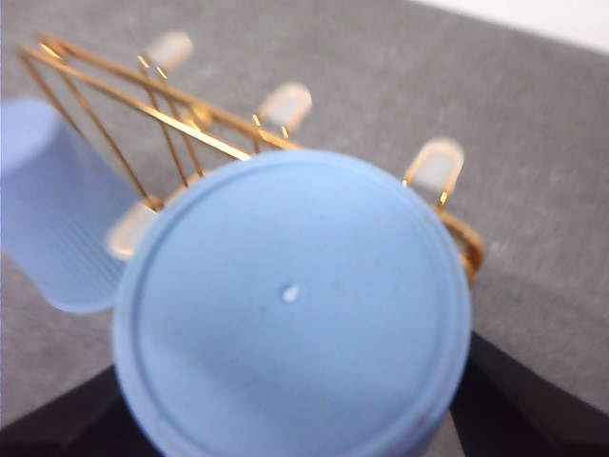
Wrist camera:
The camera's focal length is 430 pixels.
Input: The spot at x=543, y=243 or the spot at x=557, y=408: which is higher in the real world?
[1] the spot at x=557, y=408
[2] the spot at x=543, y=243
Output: 1
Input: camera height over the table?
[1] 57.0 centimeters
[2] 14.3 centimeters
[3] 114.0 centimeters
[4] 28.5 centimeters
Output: 4
